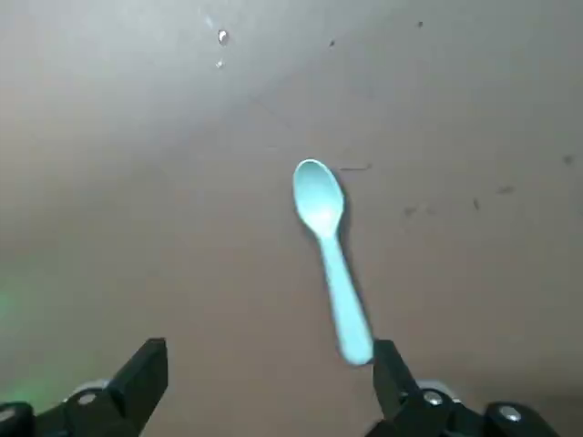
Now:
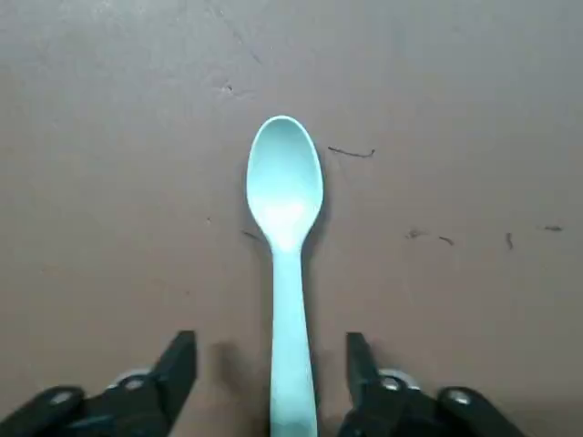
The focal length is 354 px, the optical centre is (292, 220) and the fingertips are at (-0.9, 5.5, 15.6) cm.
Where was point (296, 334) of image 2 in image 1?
[348, 292]
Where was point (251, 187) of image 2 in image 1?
[299, 204]
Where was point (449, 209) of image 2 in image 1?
[428, 190]
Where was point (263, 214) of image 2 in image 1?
[308, 218]
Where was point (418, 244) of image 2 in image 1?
[413, 217]
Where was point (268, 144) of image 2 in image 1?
[303, 178]
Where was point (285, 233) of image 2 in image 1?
[324, 228]
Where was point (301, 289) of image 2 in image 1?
[341, 263]
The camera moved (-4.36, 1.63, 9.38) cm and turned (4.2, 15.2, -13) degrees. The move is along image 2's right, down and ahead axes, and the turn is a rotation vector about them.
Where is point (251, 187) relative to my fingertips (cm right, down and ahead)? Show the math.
In image 1: (299, 204)
Lens distortion: small
Without the rotation = (299, 204) rotated by (-4.2, -15.2, 13) degrees = (205, 221)
Disparity in x = 205 - 251 = -46 px
Pixels from centre = 205 - 292 = -87 px
Depth = (focal length * move right - pixels from centre * move ahead) / disparity = (354 * (-4.36) - (-87) * 9.38) / (-46) = (-1543.44 - (-816.06)) / (-46) = -727.38 / (-46) = 15.8 cm
Right of the camera = (x - centre x) * depth / focal length = (251 - 292) * 15.8 / 354 = -1.8 cm
Down from the camera = (y - centre y) * depth / focal length = (187 - 220) * 15.8 / 354 = -1.5 cm
Offset = (right, down, depth) - fingertips = (-1.8, -1.5, 15.8) - (-0.9, 5.5, 15.6) = (-0.9, -7.0, 0.2) cm
Between the fingers? no
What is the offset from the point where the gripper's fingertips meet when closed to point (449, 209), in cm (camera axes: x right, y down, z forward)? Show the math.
In image 1: (428, 190)
Lens distortion: small
Without the rotation = (428, 190) rotated by (-4.2, -15.2, 13) degrees = (329, 236)
Disparity in x = 329 - 449 = -120 px
Pixels from centre = 329 - 292 = 37 px
Depth = (focal length * move right - pixels from centre * move ahead) / disparity = (354 * (-4.36) - 37 * 9.38) / (-120) = (-1543.44 - 347.06) / (-120) = -1890.5 / (-120) = 15.8 cm
Right of the camera = (x - centre x) * depth / focal length = (449 - 292) * 15.8 / 354 = 7.0 cm
Down from the camera = (y - centre y) * depth / focal length = (209 - 220) * 15.8 / 354 = -0.5 cm
Offset = (right, down, depth) - fingertips = (7.0, -0.5, 15.8) - (-0.9, 5.5, 15.6) = (7.9, -6.0, 0.2) cm
Between the fingers? no
